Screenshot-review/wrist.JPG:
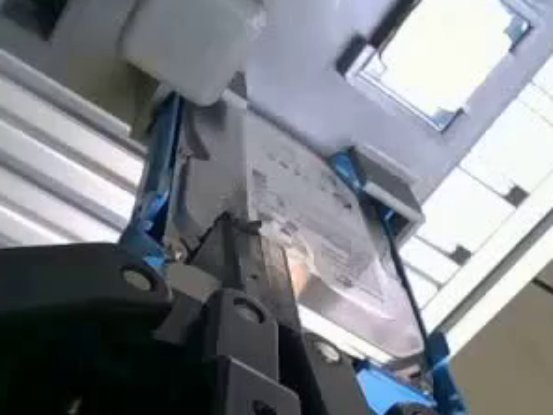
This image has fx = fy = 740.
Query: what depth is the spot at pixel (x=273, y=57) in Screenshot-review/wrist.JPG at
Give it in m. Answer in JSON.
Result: {"answer_m": 0.325}
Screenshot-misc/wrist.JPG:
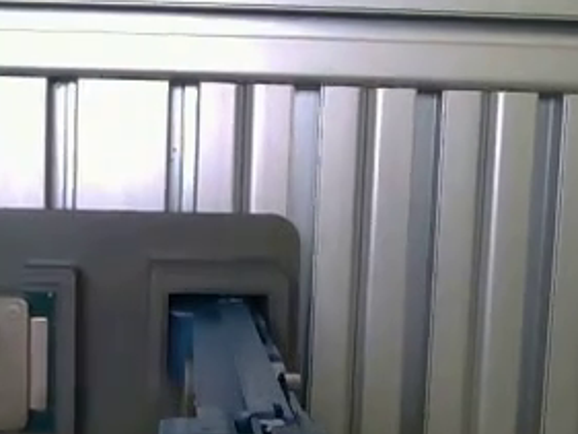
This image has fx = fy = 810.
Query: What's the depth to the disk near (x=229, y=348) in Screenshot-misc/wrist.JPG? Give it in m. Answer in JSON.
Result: {"answer_m": 0.179}
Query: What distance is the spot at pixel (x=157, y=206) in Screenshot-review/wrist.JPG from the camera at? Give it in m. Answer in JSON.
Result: {"answer_m": 0.202}
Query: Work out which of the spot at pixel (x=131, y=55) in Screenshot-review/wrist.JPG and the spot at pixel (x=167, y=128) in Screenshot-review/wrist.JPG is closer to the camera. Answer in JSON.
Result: {"answer": "spot at pixel (x=131, y=55) in Screenshot-review/wrist.JPG"}
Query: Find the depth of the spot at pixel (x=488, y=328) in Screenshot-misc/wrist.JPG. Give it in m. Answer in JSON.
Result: {"answer_m": 0.280}
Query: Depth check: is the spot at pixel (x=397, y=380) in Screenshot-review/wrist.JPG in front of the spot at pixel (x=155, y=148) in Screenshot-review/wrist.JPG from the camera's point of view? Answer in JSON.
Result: {"answer": true}
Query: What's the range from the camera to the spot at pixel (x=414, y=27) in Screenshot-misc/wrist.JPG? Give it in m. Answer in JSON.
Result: {"answer_m": 0.272}
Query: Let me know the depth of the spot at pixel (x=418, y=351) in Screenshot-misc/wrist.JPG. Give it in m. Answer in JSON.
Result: {"answer_m": 0.277}
